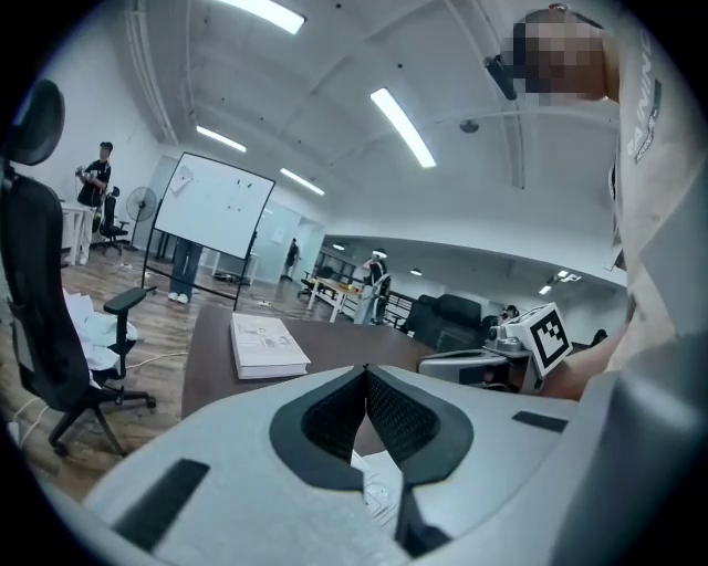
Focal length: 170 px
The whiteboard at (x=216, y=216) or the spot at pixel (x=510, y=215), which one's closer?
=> Pretty sure it's the whiteboard at (x=216, y=216).
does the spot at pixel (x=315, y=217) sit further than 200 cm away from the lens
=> yep
